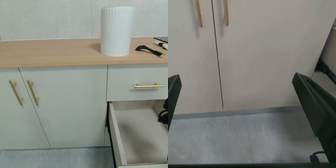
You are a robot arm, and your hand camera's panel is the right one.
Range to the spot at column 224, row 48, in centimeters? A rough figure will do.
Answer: Roughly 55 cm.
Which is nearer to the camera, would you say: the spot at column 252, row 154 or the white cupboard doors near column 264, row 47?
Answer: The white cupboard doors near column 264, row 47 is closer.
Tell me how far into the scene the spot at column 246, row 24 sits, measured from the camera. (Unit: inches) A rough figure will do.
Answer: The depth is 20 in.
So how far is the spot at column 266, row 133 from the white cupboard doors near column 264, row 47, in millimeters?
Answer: Approximately 468 mm.
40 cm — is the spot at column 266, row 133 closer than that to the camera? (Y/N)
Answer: N
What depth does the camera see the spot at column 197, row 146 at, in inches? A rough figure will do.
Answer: The spot at column 197, row 146 sits about 29 in away.
